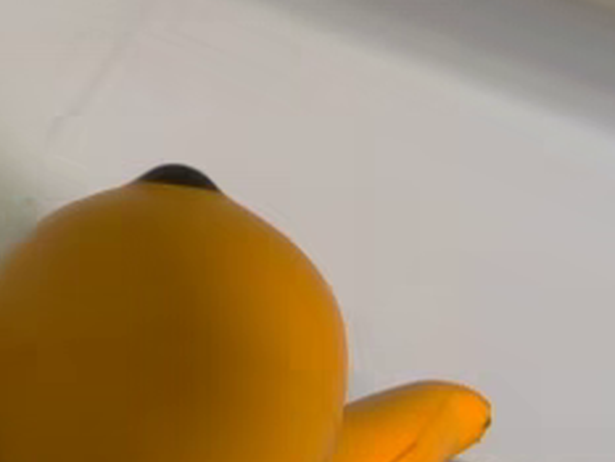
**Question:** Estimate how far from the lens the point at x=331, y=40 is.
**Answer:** Its depth is about 31.5cm.

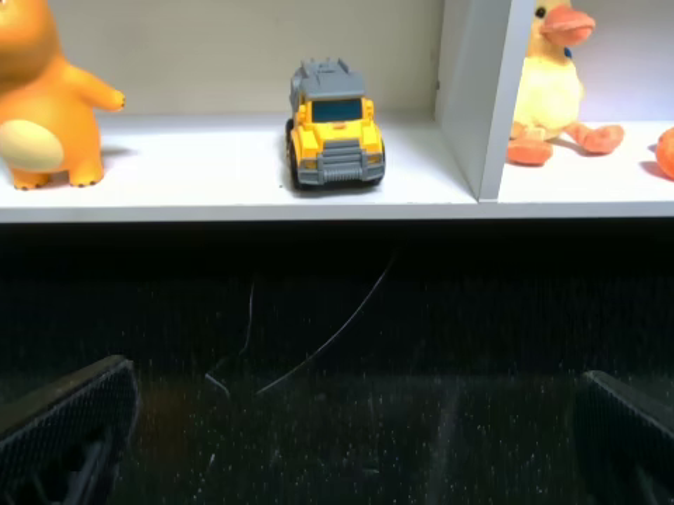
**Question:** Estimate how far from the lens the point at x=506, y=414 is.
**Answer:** Its depth is about 26.7cm.

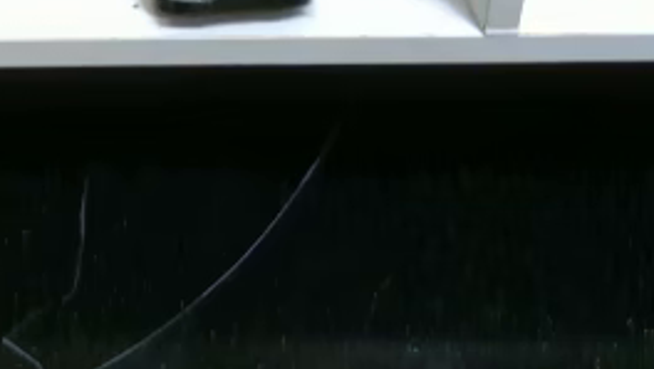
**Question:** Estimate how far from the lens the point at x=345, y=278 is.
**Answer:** Its depth is about 32.7cm.

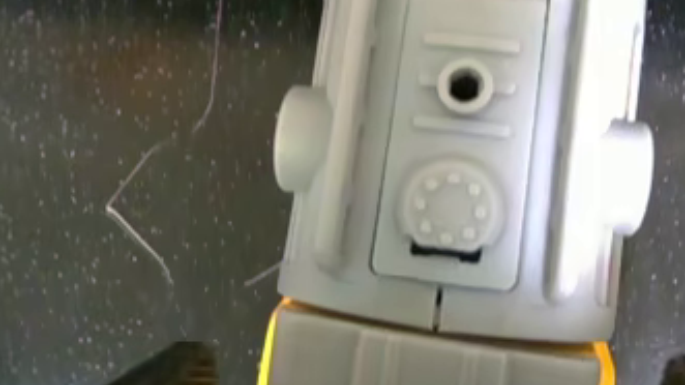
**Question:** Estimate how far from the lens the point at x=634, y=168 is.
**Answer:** Its depth is about 7.9cm.

